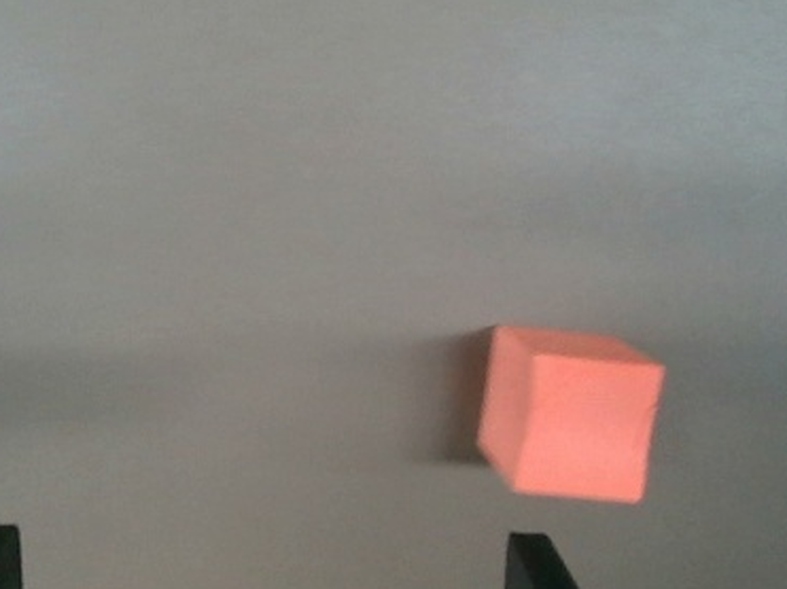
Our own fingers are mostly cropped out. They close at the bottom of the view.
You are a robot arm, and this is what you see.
| end effector tip to the orange block at x=571, y=397 distance | 0.22 m |
